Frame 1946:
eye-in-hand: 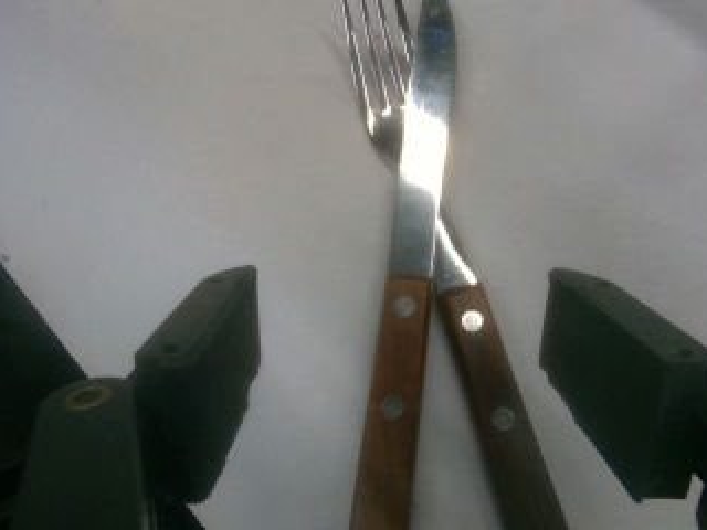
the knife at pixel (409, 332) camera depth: 0.133 metres
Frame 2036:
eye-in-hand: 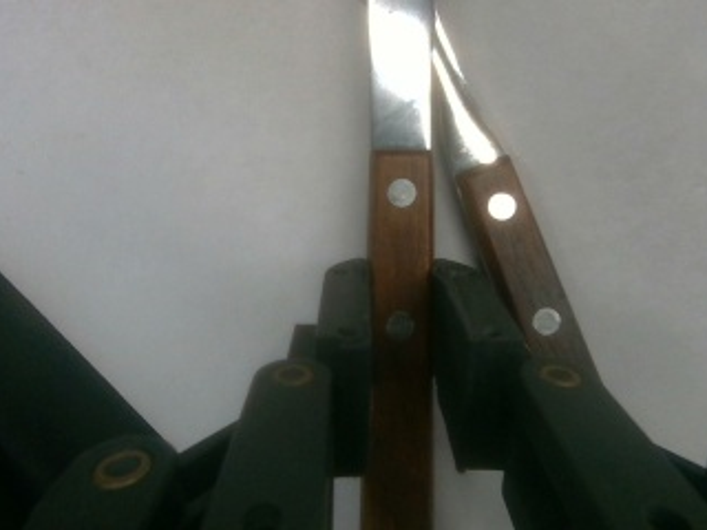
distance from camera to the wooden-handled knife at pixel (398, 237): 0.086 metres
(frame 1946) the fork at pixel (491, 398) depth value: 0.128 metres
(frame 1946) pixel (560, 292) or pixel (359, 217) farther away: Pixel (359, 217)
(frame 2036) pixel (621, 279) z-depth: 0.114 metres
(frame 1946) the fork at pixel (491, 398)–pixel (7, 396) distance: 0.150 metres
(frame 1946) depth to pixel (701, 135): 0.150 metres
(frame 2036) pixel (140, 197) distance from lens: 0.120 metres
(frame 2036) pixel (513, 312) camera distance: 0.090 metres
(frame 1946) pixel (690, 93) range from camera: 0.155 metres
